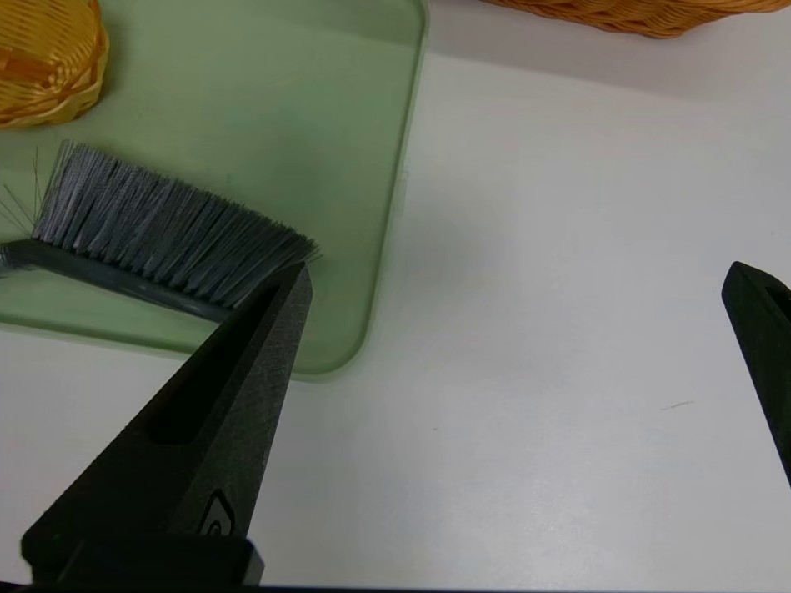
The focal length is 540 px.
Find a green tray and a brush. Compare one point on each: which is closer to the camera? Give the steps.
Green tray: pixel (254, 105), depth ~ 35.1 cm
Brush: pixel (136, 234), depth ~ 29.1 cm
Depths: 29.1 < 35.1
Closer: brush
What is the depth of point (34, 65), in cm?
30.6
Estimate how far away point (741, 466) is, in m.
0.340
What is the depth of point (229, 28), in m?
0.356
